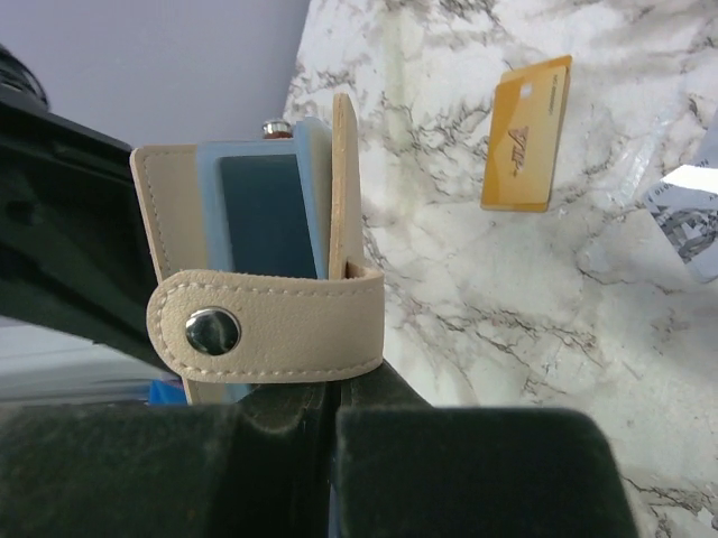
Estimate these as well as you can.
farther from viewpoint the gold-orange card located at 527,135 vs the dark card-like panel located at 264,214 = gold-orange card
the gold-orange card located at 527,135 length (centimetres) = 10
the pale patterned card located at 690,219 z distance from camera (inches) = 8
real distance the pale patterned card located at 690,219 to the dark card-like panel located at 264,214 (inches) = 8
